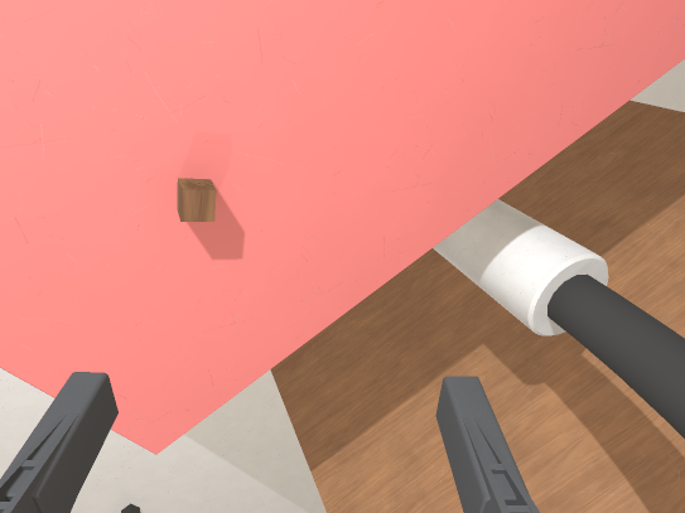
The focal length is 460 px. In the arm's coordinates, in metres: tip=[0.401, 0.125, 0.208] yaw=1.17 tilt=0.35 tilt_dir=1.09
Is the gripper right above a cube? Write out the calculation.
Cube: at (196, 199)
Where the gripper would land: (199, 193)
Error right in the picture ≈ -0.002 m
Error up in the picture ≈ -0.003 m
Picture right, in the arm's axes = (cos(yaw), sin(yaw)) = (cos(1.17), sin(1.17)) = (0.390, 0.921)
Picture up, in the arm's axes = (-sin(yaw), cos(yaw)) = (-0.921, 0.390)
Move = error right * picture right + error up * picture up = -0.002 * (0.390, 0.921) + (-0.003) * (-0.921, 0.390) = (0.002, -0.003) m
New position = tip + move = (0.401, 0.125) + (0.002, -0.003) = (0.403, 0.122) m
Distance to move = sqrt(0.002^2 + (-0.003)^2) = 0.004 m
Lined up (within 0.02 m)? 0.004 < 0.02, so yes
